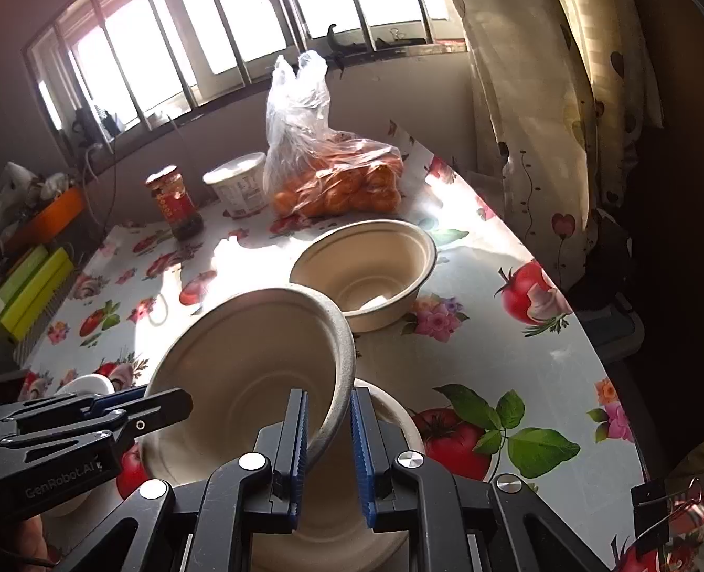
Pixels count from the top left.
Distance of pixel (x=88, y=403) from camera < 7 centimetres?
no
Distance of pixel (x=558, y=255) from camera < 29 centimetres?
no
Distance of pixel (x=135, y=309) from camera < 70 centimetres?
yes
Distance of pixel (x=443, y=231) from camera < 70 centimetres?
yes
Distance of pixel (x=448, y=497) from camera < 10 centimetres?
yes
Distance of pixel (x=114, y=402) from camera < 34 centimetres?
yes
